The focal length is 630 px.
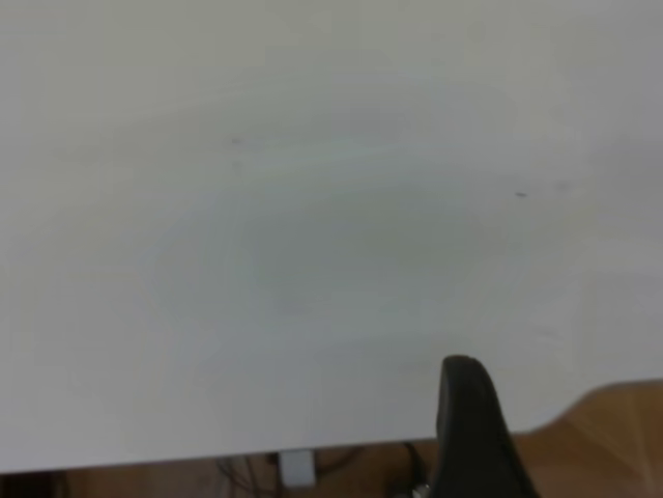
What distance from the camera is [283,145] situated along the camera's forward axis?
1.566 feet

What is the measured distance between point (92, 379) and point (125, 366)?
2.4cm

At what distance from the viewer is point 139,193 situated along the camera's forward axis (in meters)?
0.48

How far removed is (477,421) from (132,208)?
0.42 m

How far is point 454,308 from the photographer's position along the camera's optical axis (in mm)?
426

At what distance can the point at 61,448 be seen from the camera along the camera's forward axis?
0.42 metres

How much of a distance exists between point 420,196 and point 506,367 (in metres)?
0.13

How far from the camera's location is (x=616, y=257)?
42.7cm

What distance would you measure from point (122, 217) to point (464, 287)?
9.98 inches

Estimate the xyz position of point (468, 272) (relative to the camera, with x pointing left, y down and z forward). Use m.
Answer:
(-0.089, 0.011, 0.433)

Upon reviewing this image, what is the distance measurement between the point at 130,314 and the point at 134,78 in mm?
193

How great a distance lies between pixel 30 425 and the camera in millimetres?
431

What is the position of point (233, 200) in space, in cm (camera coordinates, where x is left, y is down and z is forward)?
(7.7, -4.1, 46.7)

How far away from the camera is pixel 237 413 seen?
41.9 cm

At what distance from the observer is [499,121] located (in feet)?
1.53

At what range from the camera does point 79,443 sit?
0.42 meters

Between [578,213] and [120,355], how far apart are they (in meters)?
0.33

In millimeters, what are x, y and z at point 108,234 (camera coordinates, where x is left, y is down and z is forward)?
(169, -16, 469)
